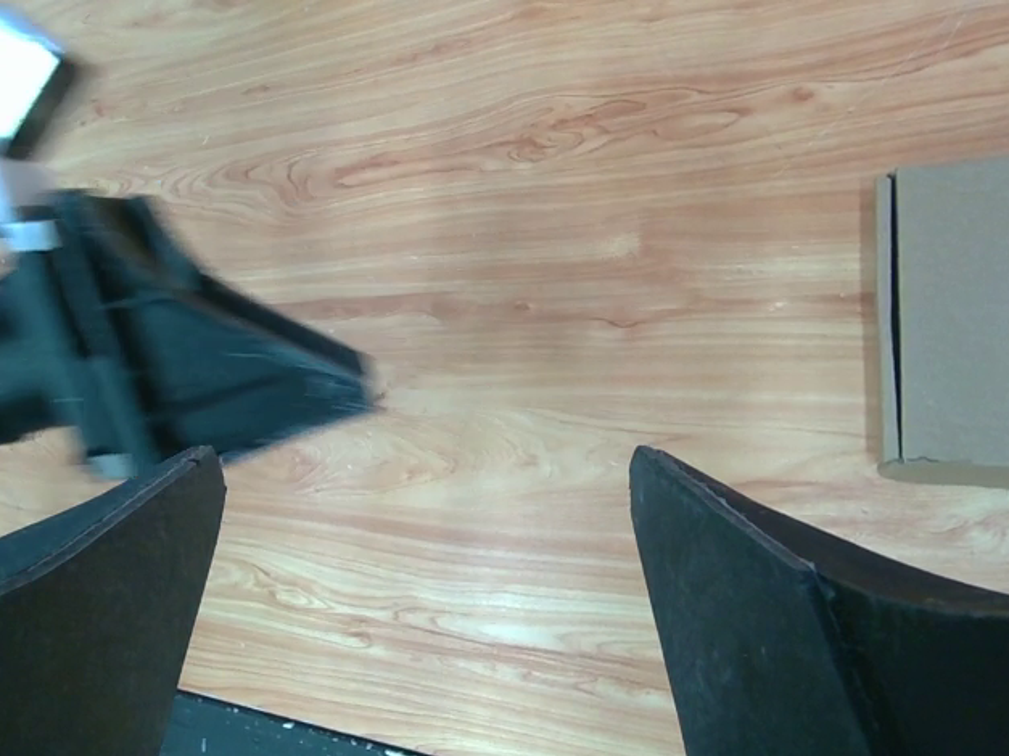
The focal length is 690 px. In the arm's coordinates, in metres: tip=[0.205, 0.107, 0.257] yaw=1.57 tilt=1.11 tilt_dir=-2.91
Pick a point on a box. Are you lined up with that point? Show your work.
Box: pixel (992, 225)
Where the gripper would land if it went straight down: (613, 492)
Offset right in the image ~ 0.170 m
Offset up in the image ~ 0.109 m
Image right, in the arm's axes = (cos(yaw), sin(yaw)) = (cos(1.57), sin(1.57)) = (0.001, 1.000)
Image up, in the arm's axes = (-sin(yaw), cos(yaw)) = (-1.000, 0.001)
Move = offset right * image right + offset up * image up = 0.170 * (0.001, 1.000) + 0.109 * (-1.000, 0.001) = (-0.109, 0.170) m
Target = tip + move = (0.205, 0.107) + (-0.109, 0.170) = (0.096, 0.277) m
Distance to move = sqrt((-0.109)**2 + 0.170**2) = 0.202 m
Lined up (within 0.02 m)? 0.202 >= 0.02, so no
